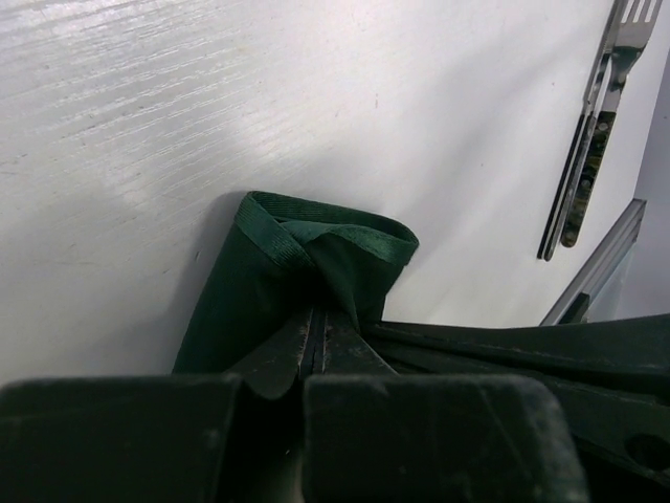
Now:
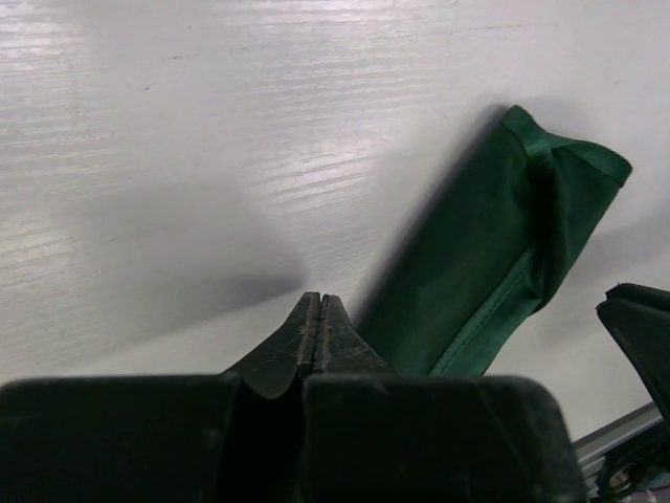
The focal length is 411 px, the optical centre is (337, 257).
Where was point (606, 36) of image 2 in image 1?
[298, 71]
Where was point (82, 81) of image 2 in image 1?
out of view
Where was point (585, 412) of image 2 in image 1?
hidden
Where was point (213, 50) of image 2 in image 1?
out of view
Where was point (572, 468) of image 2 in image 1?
on the gripper
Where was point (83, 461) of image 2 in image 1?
on the gripper
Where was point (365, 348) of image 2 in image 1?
on the gripper
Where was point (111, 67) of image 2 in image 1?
out of view
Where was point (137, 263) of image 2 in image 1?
out of view
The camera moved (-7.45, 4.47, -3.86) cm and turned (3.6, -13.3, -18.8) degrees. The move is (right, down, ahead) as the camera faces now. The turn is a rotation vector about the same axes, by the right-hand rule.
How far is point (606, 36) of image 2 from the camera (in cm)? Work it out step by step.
In image 1: (298, 71)
Lens distortion: small
Without the rotation = (298, 71) rotated by (-3.6, 13.3, 18.8) degrees = (450, 110)
Shift in x = 450 - 606 = -156 px
Pixels from centre = 450 - 337 = 113 px
Depth = (focal length * move right - pixels from centre * move ahead) / shift = (411 * (-7.45) - 113 * (-3.86)) / (-156) = (-3061.95 - (-436.18)) / (-156) = -2625.77 / (-156) = 16.8 cm
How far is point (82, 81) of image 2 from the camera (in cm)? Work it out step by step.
In image 1: out of view, so can't triangulate
Depth by eye: about 10.4 cm
